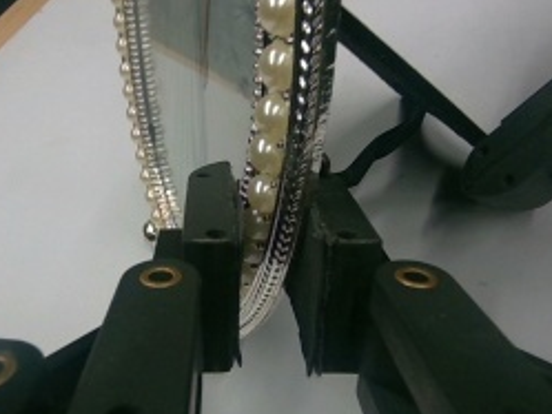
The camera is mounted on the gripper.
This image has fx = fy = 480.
Is the surface at (x=506, y=140) in front of the surface at (x=41, y=324), as seen from the camera? Answer yes or no. Answer: yes
How far is the surface at (x=444, y=193) away from the surface at (x=41, y=324)? Answer: 16.6 centimeters
How far apart, point to point, are the surface at (x=506, y=140) and the surface at (x=54, y=215)? Answer: 19.4 centimeters
Could you estimate how far the surface at (x=54, y=215) is from the camera? Answer: 22.7 centimeters
From the surface at (x=282, y=381), how far is the surface at (x=548, y=133)? Answer: 10.5 centimeters
From where this photo was taken, how far away is the surface at (x=444, y=193)? Answer: 18.1 centimeters
the depth at the surface at (x=282, y=381)? Answer: 15.2 centimeters
From the camera, how far is the surface at (x=533, y=162)? Answer: 14.0 centimeters
